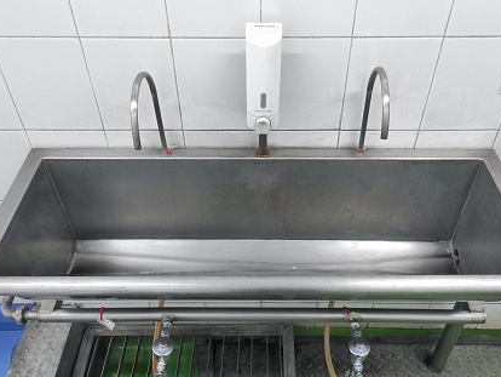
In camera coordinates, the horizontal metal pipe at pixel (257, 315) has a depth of 41.7 in.
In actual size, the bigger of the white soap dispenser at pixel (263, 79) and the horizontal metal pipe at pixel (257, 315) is the horizontal metal pipe.
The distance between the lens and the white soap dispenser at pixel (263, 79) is 38.0 in.
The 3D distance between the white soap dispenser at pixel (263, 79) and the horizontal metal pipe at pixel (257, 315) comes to 18.2 in.
